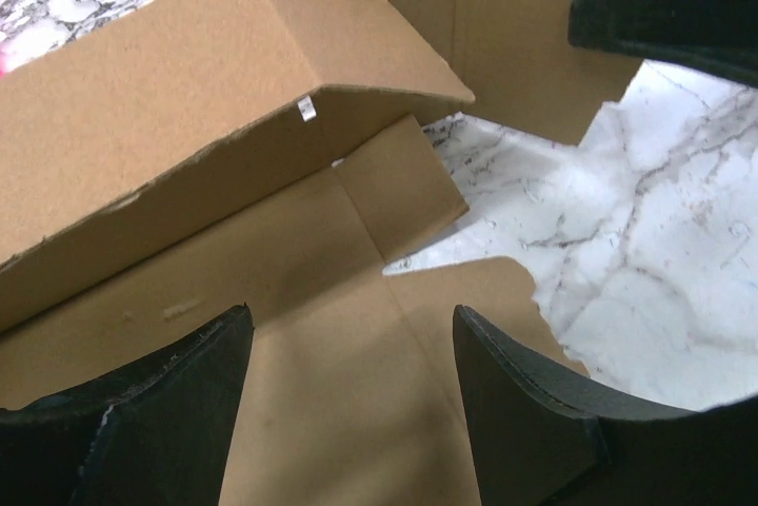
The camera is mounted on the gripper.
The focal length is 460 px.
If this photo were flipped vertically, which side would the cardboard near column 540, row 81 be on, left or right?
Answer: right
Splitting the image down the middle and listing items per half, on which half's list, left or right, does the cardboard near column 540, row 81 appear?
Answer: right
